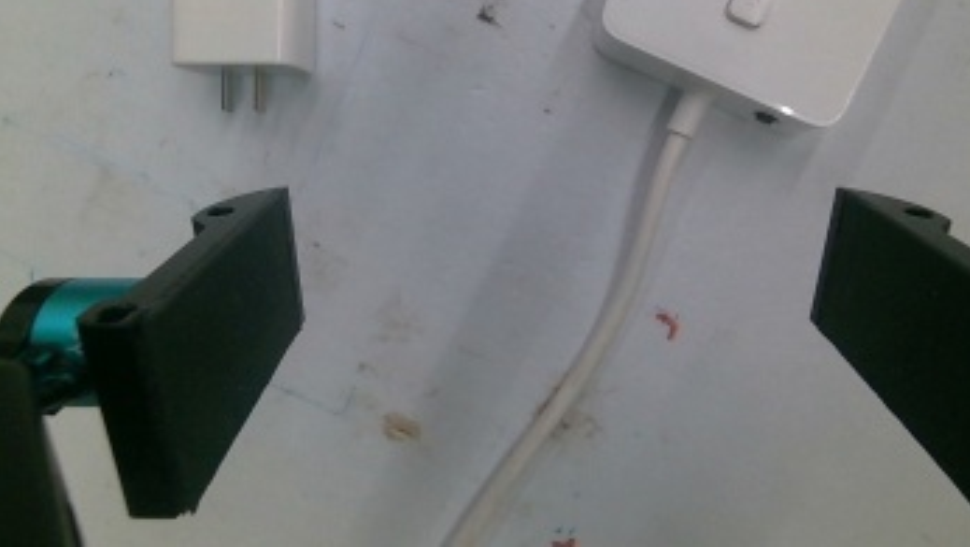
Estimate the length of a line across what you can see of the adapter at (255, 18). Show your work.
True span ≈ 4.9 cm
Endpoints: (172, 18), (315, 18)
Apparent span = 315 - 172 = 143 px
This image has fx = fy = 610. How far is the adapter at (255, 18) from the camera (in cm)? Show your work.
Distance = focal length · true span / apparent span = 610 · 4.9 / 143 = 20.9 cm
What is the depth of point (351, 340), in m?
0.24
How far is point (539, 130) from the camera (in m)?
0.23
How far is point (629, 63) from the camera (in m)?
0.22
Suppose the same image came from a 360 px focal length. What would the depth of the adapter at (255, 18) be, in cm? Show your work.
Distance = focal length · true span / apparent span = 360 · 4.9 / 143 = 12.3 cm
